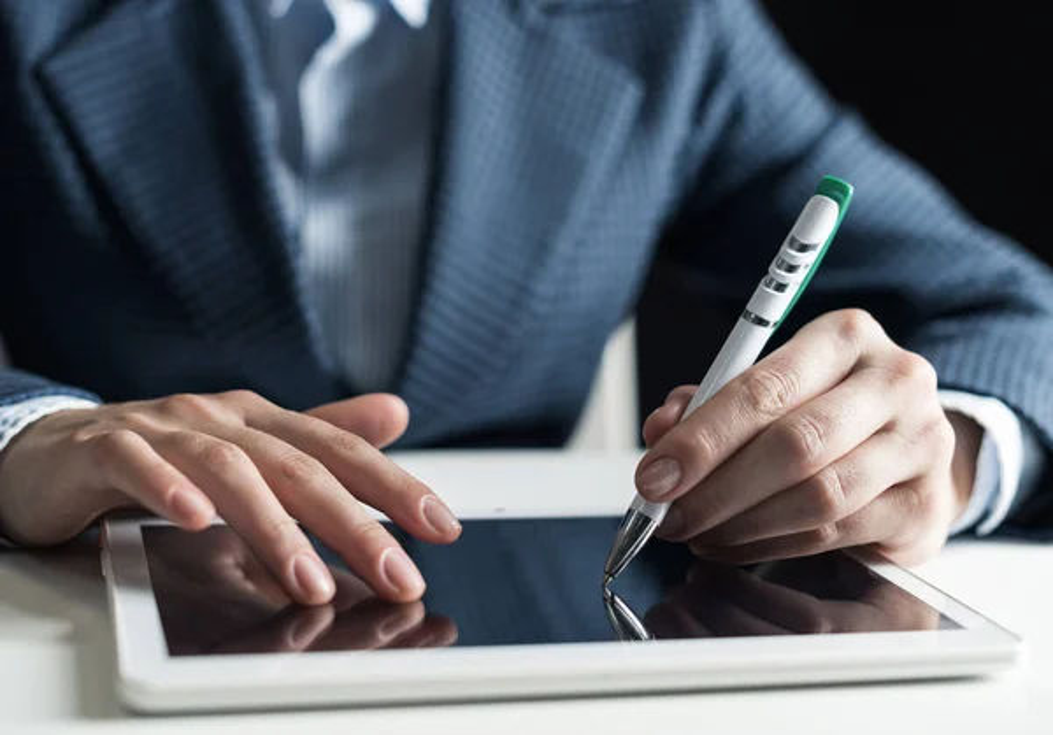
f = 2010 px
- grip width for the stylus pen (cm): 1.0
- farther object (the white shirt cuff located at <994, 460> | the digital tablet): white shirt cuff
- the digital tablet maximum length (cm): 23.3
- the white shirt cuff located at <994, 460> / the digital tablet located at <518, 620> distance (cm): 25.2
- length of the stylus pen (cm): 13.6
